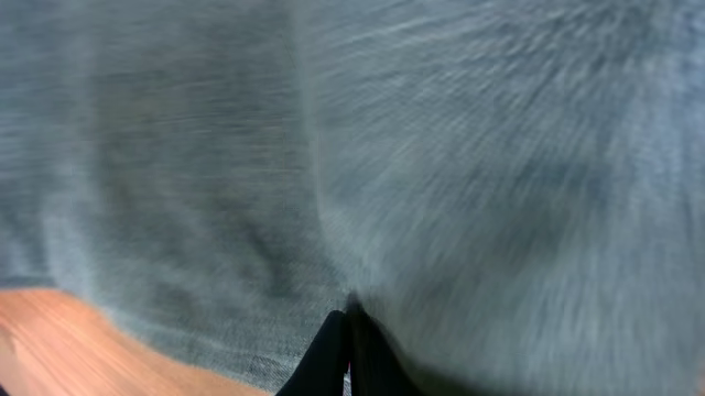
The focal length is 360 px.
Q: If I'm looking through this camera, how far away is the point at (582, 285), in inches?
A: Looks like 3.7 inches.
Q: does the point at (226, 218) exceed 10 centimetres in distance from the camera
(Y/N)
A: Y
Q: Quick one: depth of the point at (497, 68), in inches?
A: The depth is 3.8 inches.
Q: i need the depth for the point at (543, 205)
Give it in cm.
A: Depth: 9.6 centimetres.
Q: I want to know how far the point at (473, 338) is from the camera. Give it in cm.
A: The depth is 10.5 centimetres.
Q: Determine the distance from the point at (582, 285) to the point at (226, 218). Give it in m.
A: About 0.136 metres apart.
